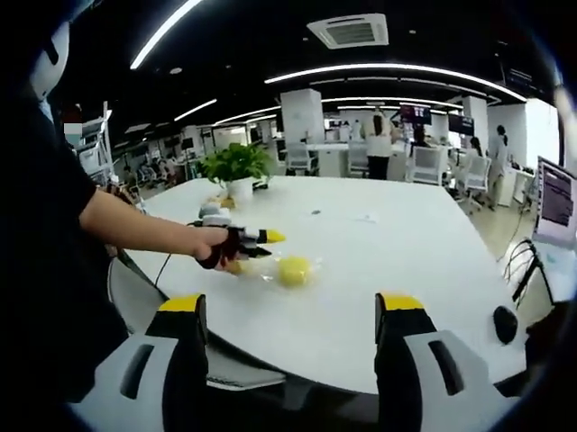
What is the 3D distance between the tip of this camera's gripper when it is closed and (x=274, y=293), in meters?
0.310

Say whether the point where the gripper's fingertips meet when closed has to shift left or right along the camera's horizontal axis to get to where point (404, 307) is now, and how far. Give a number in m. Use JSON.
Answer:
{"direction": "right", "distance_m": 0.049}

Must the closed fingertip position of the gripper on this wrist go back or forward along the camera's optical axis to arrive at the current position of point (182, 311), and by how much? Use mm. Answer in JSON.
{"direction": "back", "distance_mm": 46}

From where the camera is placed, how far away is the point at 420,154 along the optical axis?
2.063 m

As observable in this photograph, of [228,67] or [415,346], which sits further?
[228,67]

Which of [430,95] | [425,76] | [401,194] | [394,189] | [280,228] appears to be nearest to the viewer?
[280,228]

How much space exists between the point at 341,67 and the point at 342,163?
224.3 cm

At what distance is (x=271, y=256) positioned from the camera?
0.542 metres

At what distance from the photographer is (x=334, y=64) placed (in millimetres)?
3055

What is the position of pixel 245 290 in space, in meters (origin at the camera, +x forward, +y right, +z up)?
(0.421, -0.106, -0.185)

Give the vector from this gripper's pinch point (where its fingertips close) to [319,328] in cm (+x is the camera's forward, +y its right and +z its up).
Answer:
(18.0, 4.4, -16.1)

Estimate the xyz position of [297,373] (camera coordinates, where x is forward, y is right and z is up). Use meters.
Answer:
(0.224, 0.013, -0.258)

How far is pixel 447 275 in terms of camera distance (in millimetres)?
340

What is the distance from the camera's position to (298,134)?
5.434 m

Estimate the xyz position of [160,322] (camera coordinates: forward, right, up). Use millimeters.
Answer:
(68, -66, -56)

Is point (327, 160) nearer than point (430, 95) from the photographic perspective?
Yes

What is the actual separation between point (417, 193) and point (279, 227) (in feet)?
2.519

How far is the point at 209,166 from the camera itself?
90.7 cm

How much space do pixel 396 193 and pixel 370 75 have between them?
5.004 metres

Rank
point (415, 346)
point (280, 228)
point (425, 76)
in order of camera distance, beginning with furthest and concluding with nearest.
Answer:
point (425, 76) > point (280, 228) > point (415, 346)

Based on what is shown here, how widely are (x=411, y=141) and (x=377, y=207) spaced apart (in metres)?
2.700

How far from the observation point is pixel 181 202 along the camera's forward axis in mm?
1155

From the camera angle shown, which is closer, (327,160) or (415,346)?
(415,346)

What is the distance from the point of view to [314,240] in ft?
1.948

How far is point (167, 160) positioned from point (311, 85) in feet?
16.282

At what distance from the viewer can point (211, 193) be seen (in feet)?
4.205

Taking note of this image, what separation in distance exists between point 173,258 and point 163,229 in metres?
0.365
